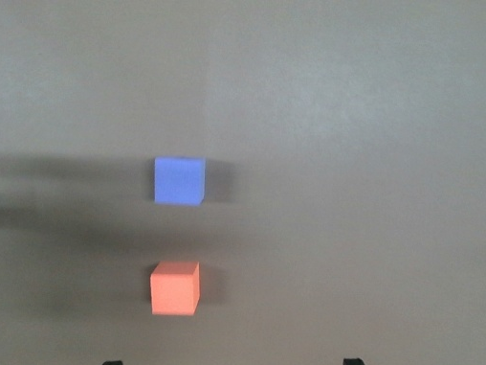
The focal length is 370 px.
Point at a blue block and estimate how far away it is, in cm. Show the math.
Location: (178, 176)
Endpoints: (154, 181), (204, 181)
Apparent size = 204 − 154 = 50 px
True size ≈ 6.7 cm
Depth = focal length × true size / apparent size = 370 × 6.7 / 50 = 49.6 cm
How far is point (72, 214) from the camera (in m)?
0.57
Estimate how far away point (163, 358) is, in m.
0.64
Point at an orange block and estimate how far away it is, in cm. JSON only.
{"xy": [174, 280], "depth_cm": 53.7}
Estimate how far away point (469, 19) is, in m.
0.50
